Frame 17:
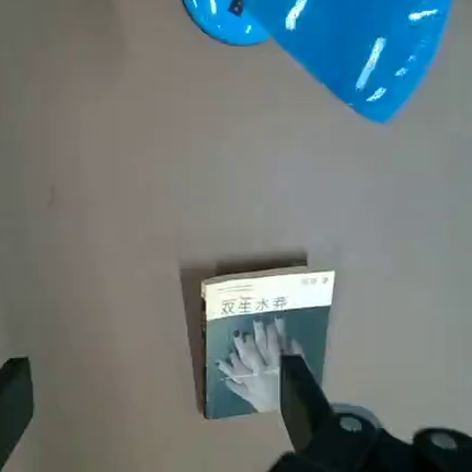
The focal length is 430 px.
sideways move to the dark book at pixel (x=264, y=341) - Right: 11cm
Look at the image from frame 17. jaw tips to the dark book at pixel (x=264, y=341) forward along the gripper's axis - 37cm
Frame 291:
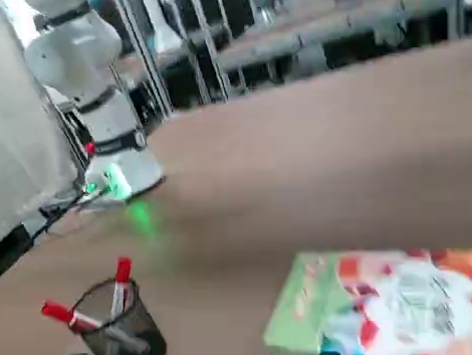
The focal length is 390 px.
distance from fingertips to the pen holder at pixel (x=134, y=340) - 33cm
